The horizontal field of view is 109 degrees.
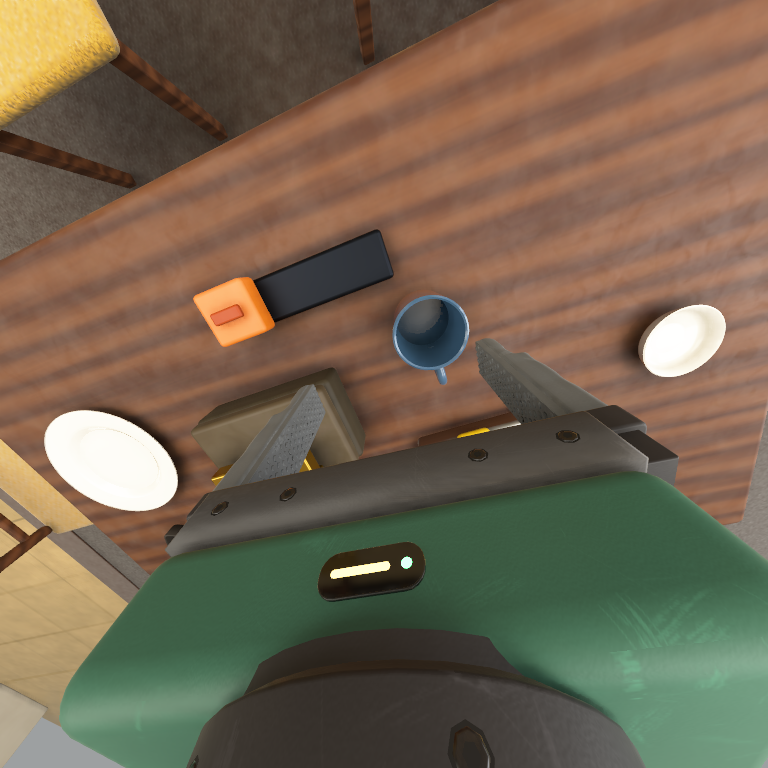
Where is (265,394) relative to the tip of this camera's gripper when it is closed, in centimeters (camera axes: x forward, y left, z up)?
(22.5, 18.7, -1.9)

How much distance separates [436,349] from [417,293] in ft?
0.262

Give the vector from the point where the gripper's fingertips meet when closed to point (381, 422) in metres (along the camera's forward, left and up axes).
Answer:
(0.280, 0.012, -0.069)

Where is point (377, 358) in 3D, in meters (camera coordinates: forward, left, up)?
(0.419, 0.010, 0.039)

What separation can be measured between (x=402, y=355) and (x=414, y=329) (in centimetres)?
9.2

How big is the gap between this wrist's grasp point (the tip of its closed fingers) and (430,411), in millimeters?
282

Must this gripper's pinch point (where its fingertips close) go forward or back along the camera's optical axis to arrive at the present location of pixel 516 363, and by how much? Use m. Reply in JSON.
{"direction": "back", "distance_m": 0.058}

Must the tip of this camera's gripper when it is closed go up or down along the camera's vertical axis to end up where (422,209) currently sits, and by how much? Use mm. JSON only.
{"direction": "up", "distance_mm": 215}

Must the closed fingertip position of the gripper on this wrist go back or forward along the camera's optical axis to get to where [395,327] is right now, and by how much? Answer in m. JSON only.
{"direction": "forward", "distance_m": 0.117}

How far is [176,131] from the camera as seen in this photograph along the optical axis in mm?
895

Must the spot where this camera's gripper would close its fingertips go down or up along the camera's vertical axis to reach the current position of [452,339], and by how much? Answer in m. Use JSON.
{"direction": "up", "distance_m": 0.054}

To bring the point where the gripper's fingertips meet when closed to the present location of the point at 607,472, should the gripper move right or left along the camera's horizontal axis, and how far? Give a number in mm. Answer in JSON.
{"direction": "right", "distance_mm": 36}

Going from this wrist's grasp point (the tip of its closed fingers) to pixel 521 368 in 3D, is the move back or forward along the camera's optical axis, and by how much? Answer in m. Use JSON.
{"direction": "back", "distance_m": 0.065}

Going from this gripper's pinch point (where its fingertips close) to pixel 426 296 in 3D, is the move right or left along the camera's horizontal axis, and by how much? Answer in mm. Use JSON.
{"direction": "right", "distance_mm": 37}

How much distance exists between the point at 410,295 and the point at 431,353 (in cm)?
8.0

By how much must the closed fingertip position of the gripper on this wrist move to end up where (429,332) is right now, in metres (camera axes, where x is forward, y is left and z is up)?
(0.209, -0.058, 0.072)

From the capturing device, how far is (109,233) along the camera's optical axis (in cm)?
35.9

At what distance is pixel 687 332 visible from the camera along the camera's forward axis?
1.257ft

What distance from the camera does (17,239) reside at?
1040mm

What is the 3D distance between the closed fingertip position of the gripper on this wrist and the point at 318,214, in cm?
28.0
